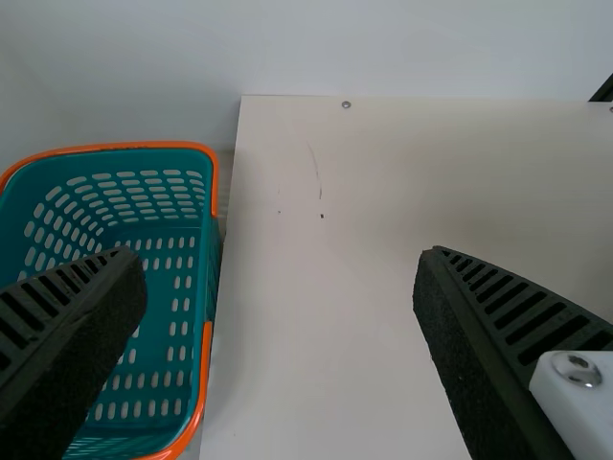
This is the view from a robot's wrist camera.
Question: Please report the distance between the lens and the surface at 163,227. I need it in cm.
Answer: around 60.6 centimetres

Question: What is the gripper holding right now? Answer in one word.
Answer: Nothing

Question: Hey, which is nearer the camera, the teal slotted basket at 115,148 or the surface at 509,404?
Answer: the surface at 509,404

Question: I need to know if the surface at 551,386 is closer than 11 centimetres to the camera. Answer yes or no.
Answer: yes

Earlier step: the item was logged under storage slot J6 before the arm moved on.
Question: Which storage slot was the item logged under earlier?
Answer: Slot J6

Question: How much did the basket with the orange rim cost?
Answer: I can't tell its price from the photo.

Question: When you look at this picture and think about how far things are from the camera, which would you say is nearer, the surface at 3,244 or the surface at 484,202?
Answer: the surface at 3,244

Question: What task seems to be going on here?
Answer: It's not clear, as the open gripper is just above a bare white surface beside a basket.

